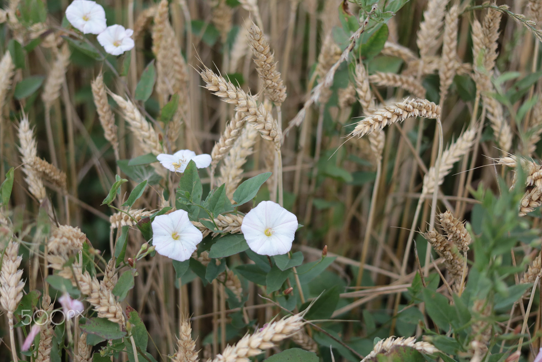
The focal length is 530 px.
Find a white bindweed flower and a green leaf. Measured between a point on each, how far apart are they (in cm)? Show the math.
White bindweed flower: at (269, 229), depth ≈ 33.4 cm
Green leaf: at (192, 191), depth ≈ 32.8 cm
Gap across the image ≈ 5.4 cm
Depth gap = 33.4 - 32.8 = 0.6 cm
Total distance = √(gap across the image² + depth gap²) = √(5.4² + 0.6²) = 5.4 cm
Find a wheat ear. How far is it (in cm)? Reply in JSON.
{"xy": [449, 51], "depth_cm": 42.6}
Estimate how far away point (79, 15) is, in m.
0.409
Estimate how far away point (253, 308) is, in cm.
53.2
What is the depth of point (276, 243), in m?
0.322
